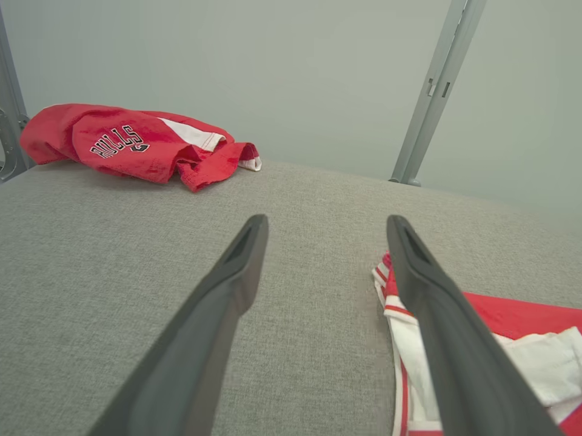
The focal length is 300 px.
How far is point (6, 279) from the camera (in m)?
0.21
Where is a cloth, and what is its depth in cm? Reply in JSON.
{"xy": [556, 364], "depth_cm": 21.5}
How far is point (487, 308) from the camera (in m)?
0.26
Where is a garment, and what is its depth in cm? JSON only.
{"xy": [139, 144], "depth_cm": 33.7}
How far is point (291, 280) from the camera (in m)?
0.25
